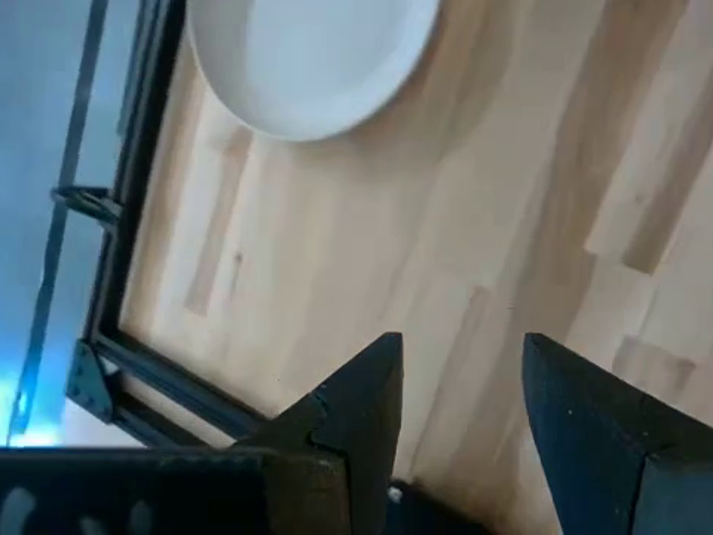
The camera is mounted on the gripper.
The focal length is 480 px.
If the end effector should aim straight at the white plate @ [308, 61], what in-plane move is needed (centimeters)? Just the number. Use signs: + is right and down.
[-9.9, -8.1]
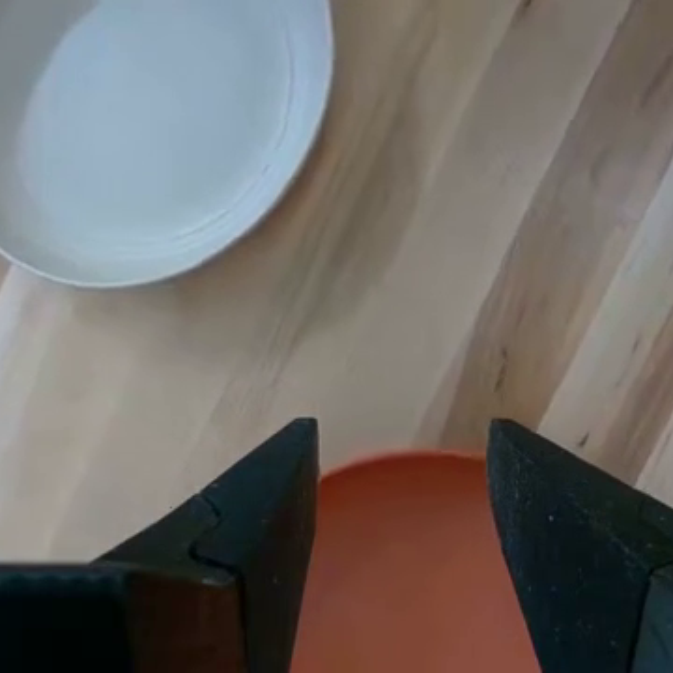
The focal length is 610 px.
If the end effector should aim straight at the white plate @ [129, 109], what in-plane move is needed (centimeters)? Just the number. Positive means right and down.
[-12.4, -6.2]
